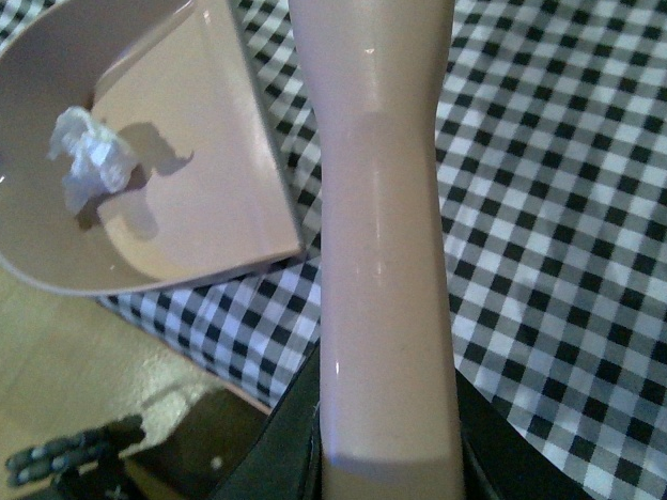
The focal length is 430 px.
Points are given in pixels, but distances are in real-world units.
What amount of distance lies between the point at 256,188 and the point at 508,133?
0.508 ft

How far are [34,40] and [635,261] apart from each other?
0.383 meters

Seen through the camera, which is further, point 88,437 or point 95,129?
point 88,437

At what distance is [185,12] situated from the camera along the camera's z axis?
30.5cm

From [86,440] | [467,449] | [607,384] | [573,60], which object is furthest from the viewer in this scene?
[86,440]

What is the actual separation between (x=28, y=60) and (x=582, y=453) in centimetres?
39.6

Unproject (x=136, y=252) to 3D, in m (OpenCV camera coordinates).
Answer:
(-0.127, 0.002, 0.272)

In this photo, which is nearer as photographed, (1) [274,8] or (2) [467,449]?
(2) [467,449]

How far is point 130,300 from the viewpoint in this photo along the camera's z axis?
0.269 m

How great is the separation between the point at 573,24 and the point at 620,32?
0.027 meters

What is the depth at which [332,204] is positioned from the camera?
8.2cm

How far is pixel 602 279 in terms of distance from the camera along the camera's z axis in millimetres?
224

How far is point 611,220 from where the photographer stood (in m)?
0.231

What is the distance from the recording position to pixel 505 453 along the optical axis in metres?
0.065

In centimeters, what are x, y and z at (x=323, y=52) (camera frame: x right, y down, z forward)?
(-0.2, -4.2, 9.1)

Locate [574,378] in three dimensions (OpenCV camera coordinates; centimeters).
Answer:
(12.2, 6.5, 21.3)

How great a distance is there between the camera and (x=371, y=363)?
0.226ft

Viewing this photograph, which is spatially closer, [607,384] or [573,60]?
[607,384]

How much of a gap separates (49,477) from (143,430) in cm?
13.5

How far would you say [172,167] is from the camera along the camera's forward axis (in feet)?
0.924

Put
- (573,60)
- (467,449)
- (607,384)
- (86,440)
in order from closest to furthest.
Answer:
(467,449)
(607,384)
(573,60)
(86,440)

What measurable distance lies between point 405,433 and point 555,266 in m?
0.198

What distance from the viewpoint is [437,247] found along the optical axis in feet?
0.255
